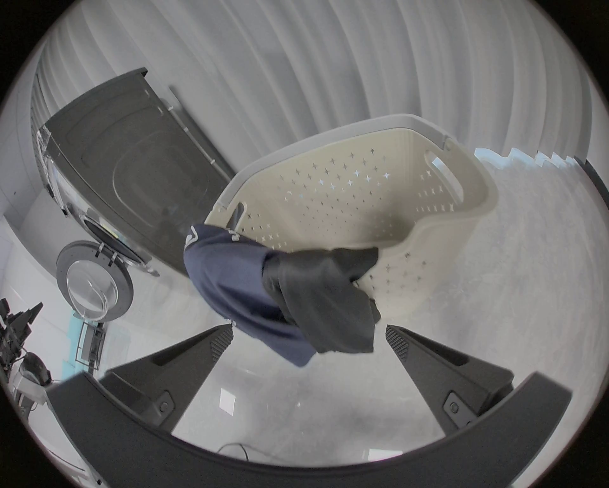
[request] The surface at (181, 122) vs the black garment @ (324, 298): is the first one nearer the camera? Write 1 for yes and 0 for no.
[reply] 0
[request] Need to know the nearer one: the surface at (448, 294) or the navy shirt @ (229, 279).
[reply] Of the surface at (448, 294) and the navy shirt @ (229, 279), the shallower in depth is the navy shirt @ (229, 279).
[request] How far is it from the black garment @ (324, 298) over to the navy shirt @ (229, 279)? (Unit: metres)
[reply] The vector from the black garment @ (324, 298) to the navy shirt @ (229, 279) has a length of 0.107 m.
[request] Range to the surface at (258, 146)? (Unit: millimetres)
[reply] The estimated depth of the surface at (258, 146) from the camera is 665 mm.
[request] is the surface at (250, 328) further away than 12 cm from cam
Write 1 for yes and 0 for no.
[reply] 1
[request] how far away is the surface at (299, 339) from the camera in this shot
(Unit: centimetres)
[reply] In this image, the depth of the surface at (299, 339) is roughly 27.3 cm.
